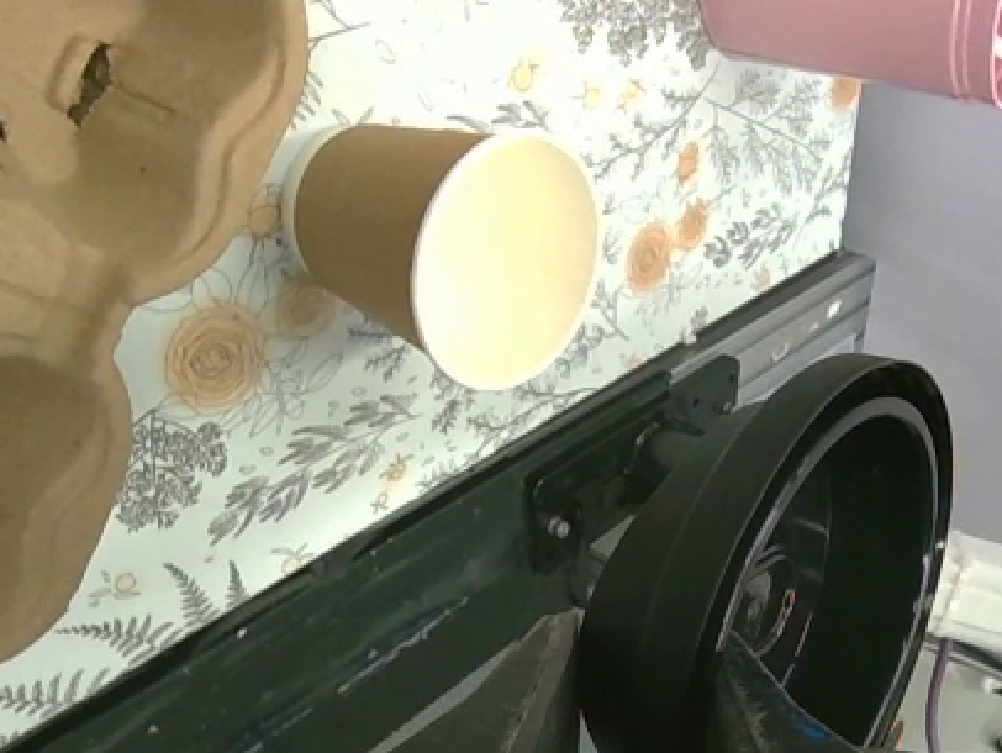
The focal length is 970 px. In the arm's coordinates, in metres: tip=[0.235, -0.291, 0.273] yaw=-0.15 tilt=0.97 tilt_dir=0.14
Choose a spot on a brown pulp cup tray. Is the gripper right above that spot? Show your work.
Brown pulp cup tray: at (87, 82)
Spot straight below the gripper: (49, 341)
Error right in the picture ≈ 0.046 m
Error up in the picture ≈ 0.046 m
Picture right, in the arm's axes = (cos(yaw), sin(yaw)) = (cos(-0.15), sin(-0.15)) = (0.989, -0.149)
Picture up, in the arm's axes = (-sin(yaw), cos(yaw)) = (0.149, 0.989)
Move = error right × picture right + error up × picture up = 0.046 × (0.989, -0.149) + 0.046 × (0.149, 0.989) = (0.052, 0.039) m
Goal = tip + move = (0.235, -0.291) + (0.052, 0.039) = (0.287, -0.252) m
Distance to move = √(0.052² + 0.039²) = 0.065 m
Lined up (within 0.02 m)? 0.065 ≥ 0.02, so no
